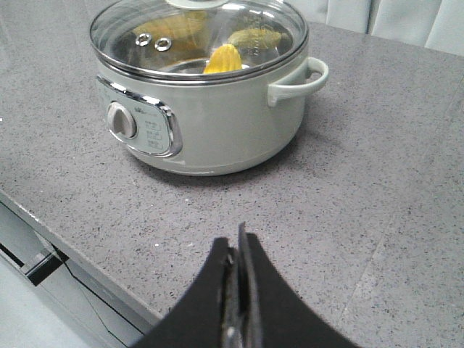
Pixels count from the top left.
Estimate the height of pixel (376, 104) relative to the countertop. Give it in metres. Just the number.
0.000
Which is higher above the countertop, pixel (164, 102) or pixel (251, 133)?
pixel (164, 102)
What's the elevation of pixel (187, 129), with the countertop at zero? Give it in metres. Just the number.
0.087
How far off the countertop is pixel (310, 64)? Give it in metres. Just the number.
0.118
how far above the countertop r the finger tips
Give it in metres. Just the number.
0.196
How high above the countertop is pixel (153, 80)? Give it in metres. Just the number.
0.136
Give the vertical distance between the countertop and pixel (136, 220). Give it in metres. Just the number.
0.000
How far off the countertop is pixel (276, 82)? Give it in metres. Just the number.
0.120
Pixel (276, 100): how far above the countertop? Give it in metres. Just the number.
0.106
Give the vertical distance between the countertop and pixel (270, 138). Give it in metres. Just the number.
0.055
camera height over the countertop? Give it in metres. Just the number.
0.300
